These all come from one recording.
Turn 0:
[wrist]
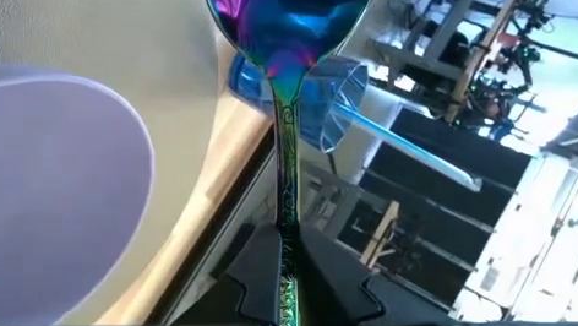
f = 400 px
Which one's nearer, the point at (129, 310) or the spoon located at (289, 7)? spoon located at (289, 7)
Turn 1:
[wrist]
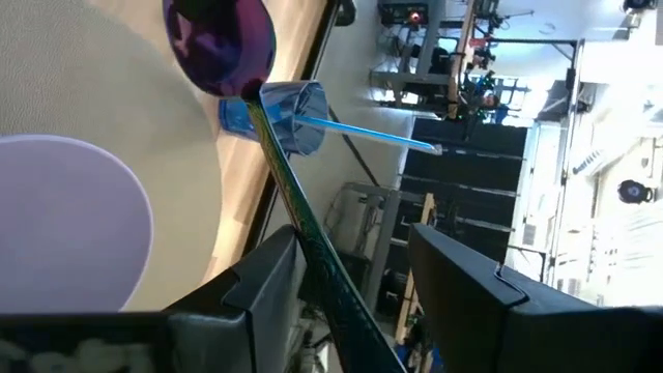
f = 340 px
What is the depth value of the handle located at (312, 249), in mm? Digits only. 97
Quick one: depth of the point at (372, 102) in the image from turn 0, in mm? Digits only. 4246
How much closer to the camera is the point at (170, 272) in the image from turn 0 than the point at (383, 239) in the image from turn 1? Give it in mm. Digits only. 2591
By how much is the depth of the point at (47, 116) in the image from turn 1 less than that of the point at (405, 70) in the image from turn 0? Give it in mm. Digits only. 3305
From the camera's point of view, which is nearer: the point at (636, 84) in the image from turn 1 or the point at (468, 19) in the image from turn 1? point at (468, 19) in the image from turn 1
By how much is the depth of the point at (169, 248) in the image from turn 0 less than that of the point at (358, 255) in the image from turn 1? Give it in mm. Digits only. 2451
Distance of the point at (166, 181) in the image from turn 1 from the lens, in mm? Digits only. 360
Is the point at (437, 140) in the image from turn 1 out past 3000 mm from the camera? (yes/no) yes
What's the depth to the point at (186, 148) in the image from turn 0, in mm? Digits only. 382
